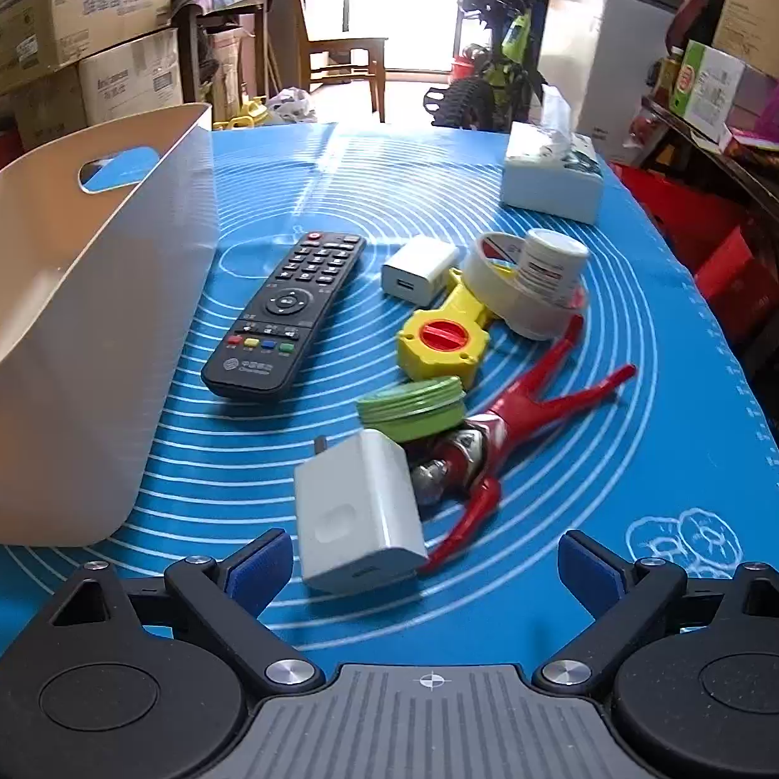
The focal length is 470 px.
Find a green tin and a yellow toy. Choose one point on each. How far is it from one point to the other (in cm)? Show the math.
Green tin: pixel (413, 409), depth ≈ 19.0 cm
Yellow toy: pixel (444, 340), depth ≈ 24.1 cm
Difference across the image ≈ 4.1 cm
Depth difference = 24.1 - 19.0 = 5.1 cm
Distance = √(difference across the image² + depth difference²) = √(4.1² + 5.1²) = 6.5 cm
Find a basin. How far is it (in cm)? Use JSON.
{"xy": [90, 302], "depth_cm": 13.2}
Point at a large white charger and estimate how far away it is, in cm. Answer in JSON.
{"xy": [359, 522], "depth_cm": 16.1}
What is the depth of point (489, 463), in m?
0.203
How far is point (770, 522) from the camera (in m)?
0.215
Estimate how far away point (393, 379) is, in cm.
25.4
